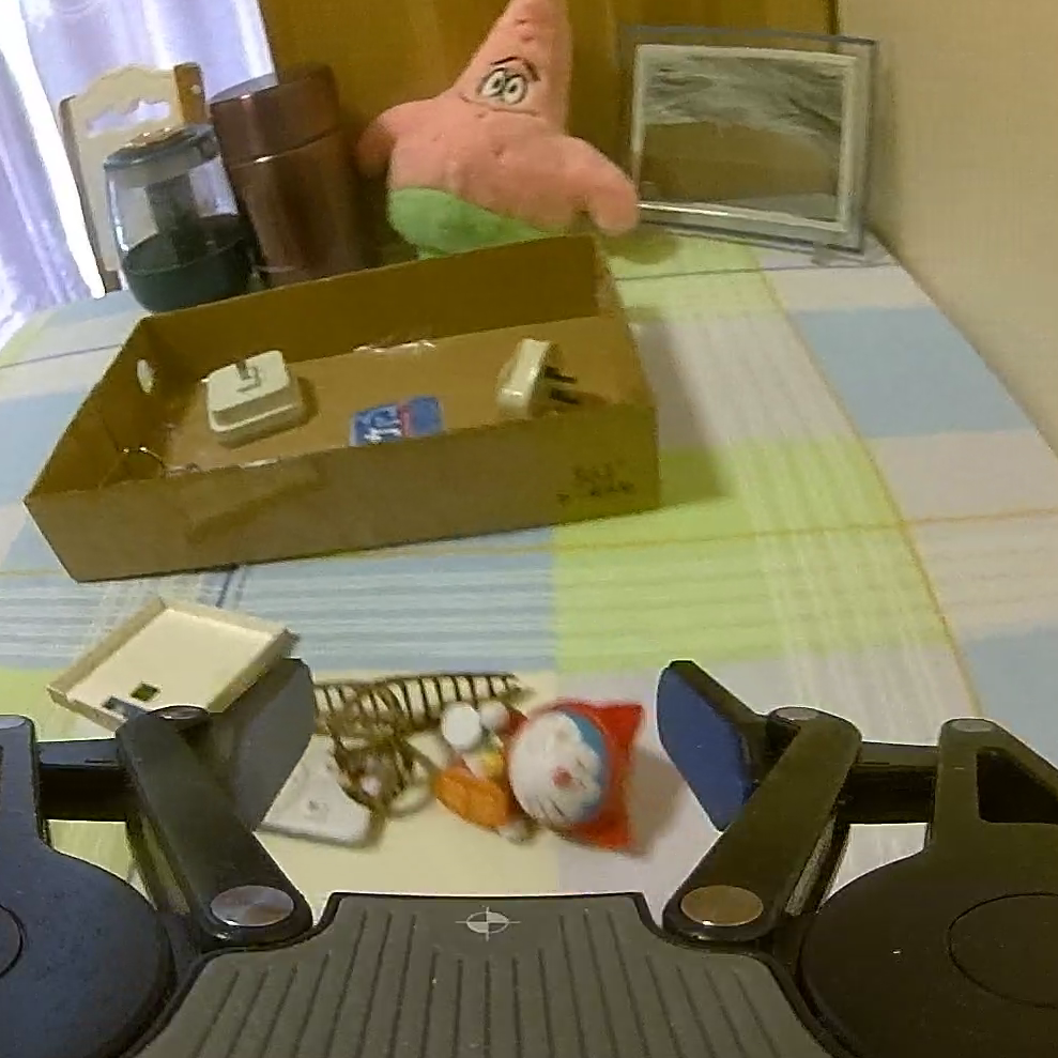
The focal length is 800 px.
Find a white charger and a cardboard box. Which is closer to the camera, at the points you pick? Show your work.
White charger: at (253, 397), depth ≈ 49.4 cm
Cardboard box: at (140, 489), depth ≈ 37.8 cm
Depths: 37.8 < 49.4
Closer to the camera: cardboard box
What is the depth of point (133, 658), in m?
0.356
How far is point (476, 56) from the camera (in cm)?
59.0
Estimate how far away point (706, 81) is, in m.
0.573
